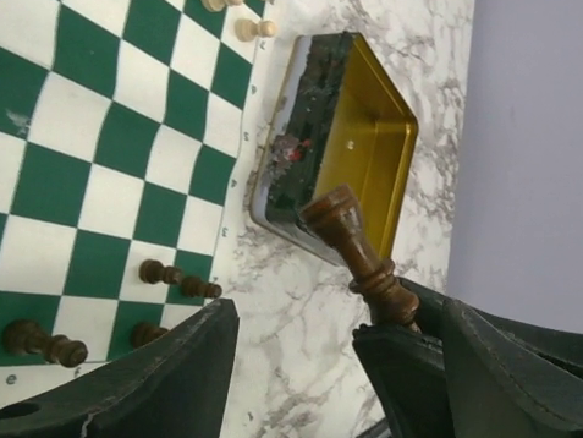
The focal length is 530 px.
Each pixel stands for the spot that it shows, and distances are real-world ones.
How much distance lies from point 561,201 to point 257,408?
0.61 meters

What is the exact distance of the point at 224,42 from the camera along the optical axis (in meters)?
0.39

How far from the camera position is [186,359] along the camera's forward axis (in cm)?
10.7

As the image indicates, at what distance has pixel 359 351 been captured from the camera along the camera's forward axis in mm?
159

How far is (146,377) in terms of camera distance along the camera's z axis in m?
0.09

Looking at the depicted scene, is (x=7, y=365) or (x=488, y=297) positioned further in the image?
(x=488, y=297)

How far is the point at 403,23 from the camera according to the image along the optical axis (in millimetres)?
638

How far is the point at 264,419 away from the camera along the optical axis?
18.47 inches

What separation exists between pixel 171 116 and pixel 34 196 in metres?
0.10

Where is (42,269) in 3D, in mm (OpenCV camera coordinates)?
(-128, 27, 291)

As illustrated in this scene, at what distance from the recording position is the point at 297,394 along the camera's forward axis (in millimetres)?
512

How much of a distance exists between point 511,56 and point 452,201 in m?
0.26

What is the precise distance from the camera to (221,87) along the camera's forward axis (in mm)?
389

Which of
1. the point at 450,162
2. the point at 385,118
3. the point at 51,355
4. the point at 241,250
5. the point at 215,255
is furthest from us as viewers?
the point at 450,162

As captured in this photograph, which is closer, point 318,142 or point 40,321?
point 40,321

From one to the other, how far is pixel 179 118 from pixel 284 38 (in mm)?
139

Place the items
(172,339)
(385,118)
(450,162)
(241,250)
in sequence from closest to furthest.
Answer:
(172,339)
(241,250)
(385,118)
(450,162)

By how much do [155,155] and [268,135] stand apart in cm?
11.8

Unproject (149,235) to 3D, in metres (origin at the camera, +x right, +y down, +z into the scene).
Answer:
(-0.088, 0.011, 0.347)

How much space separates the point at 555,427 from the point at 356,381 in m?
0.58

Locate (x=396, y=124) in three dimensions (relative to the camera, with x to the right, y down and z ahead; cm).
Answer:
(11.5, -10.3, 56.9)

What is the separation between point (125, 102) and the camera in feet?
1.06

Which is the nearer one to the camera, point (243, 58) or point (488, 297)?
point (243, 58)
